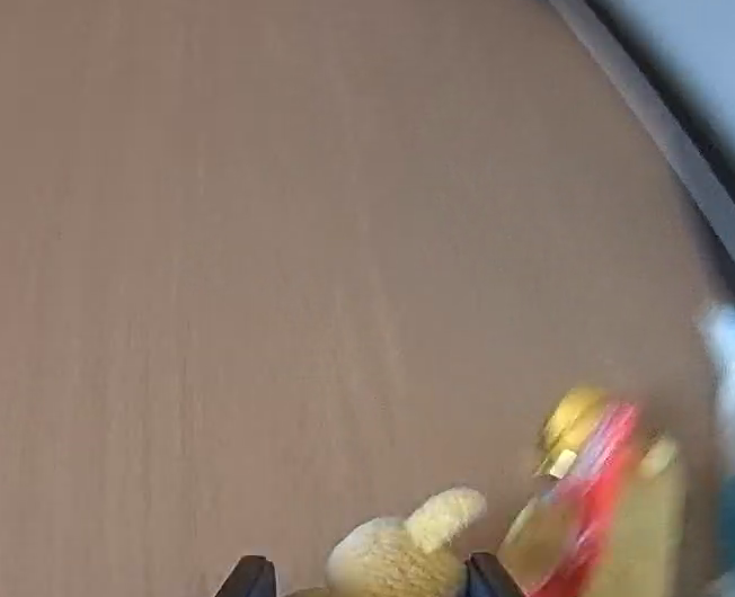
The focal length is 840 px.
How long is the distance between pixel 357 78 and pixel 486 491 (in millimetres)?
197

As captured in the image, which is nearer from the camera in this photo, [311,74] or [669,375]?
[669,375]

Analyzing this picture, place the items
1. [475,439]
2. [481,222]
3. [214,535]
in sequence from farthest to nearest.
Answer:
[481,222] → [475,439] → [214,535]

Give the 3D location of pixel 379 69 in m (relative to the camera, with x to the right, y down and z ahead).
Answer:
(0.005, -0.098, 0.352)

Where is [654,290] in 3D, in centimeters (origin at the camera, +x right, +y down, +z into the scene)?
(9.8, -0.4, 28.0)

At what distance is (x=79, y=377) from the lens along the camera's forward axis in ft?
0.685

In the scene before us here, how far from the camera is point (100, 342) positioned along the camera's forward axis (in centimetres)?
21.8

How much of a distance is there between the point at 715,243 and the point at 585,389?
0.110 meters

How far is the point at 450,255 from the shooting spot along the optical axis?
0.271 meters

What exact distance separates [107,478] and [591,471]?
11.0 centimetres

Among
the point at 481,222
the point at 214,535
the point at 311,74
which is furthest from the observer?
the point at 311,74

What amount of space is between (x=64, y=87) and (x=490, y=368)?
19.4cm

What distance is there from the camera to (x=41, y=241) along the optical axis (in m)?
0.242

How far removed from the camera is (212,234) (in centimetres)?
25.7

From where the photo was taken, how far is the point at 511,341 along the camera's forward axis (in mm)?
248

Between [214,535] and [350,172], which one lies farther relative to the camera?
[350,172]

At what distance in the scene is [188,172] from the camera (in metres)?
0.277

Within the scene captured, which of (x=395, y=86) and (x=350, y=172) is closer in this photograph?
(x=350, y=172)

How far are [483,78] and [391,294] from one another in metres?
0.154

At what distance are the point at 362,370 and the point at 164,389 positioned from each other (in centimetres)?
5.4

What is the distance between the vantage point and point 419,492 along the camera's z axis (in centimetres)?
20.3

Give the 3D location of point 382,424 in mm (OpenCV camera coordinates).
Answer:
(4, 32, 217)

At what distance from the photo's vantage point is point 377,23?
38.5 cm
